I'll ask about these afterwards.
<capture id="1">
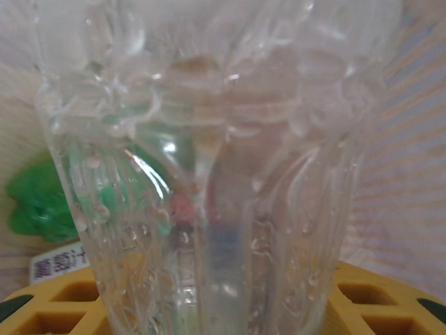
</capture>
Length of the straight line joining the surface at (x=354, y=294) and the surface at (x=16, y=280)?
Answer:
about 24.7 centimeters
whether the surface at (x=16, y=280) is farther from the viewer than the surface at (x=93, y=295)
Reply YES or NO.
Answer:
YES
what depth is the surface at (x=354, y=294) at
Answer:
about 7.2 centimeters
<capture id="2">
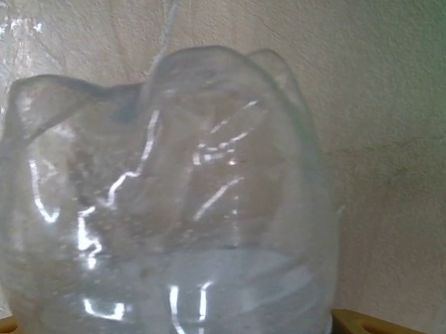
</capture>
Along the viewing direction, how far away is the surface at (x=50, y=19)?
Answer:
about 9.2 centimeters
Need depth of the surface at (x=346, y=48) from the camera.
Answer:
about 10.1 centimeters
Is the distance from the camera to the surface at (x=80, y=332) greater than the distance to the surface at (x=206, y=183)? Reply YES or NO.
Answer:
NO
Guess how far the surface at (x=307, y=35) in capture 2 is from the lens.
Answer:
about 9.9 centimeters
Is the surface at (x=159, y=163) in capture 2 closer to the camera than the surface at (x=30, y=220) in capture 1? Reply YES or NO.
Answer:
YES
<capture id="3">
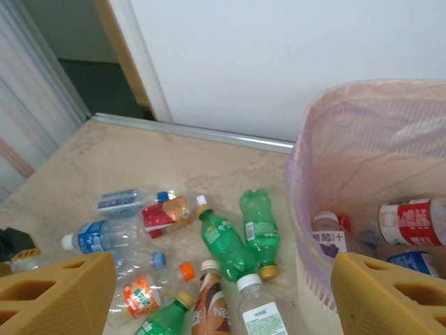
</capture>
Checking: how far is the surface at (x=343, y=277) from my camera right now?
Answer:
about 8.6 centimeters
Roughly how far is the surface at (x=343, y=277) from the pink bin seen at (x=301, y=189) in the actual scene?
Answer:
about 14.6 centimeters
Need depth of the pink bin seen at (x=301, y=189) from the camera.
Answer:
about 22.8 centimeters
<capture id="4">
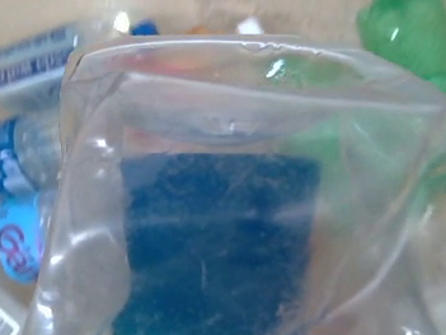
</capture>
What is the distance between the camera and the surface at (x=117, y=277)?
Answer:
about 6.4 centimeters
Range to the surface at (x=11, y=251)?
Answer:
about 37.1 centimeters
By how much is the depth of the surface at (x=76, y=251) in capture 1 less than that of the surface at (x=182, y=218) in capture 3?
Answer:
31.7 centimeters
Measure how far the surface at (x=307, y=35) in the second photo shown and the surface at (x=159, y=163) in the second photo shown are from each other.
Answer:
about 4.8 centimeters
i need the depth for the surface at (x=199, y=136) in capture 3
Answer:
about 75.7 centimeters
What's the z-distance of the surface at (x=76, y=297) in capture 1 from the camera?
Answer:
about 7.2 centimeters
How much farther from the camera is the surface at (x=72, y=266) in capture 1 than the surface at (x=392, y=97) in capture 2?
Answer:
11.3 centimeters
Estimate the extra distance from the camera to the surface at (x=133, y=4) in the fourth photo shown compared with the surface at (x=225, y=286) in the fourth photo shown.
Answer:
about 41.2 centimeters
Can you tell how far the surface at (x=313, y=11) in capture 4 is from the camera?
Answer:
about 43.7 centimeters
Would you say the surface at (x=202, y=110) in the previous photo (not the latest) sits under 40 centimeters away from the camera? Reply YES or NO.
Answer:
NO
